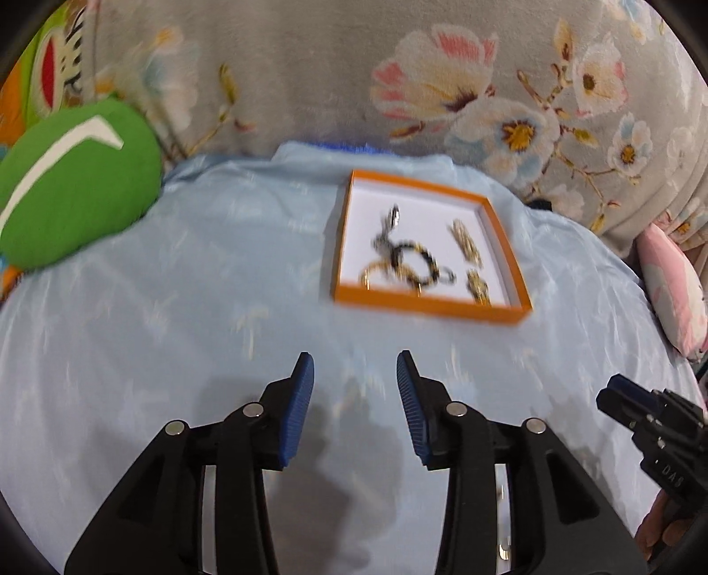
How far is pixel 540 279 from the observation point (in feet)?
1.025

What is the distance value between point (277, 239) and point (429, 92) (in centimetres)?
30.6

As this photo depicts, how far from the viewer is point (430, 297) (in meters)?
0.234

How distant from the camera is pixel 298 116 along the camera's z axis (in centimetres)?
35.6

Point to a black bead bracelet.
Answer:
(409, 261)

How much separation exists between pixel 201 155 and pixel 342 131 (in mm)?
247

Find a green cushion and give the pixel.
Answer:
[75, 182]

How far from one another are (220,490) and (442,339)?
22.2 centimetres

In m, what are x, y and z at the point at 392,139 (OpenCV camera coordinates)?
(0.062, -0.238, 0.391)

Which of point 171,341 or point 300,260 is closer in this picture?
point 171,341

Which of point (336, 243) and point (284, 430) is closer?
point (284, 430)

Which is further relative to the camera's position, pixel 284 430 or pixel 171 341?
pixel 171 341

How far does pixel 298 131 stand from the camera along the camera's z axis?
376 millimetres

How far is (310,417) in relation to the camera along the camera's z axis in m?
0.167

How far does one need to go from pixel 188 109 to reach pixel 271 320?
0.383 m

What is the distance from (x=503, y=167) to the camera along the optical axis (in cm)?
40.7

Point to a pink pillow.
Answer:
[673,283]

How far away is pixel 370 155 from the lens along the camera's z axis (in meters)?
0.378

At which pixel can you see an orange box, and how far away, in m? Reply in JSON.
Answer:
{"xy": [425, 303], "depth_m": 0.241}

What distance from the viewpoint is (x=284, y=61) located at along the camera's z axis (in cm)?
27.6

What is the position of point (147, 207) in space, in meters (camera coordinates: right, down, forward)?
(-0.319, -0.124, 0.319)
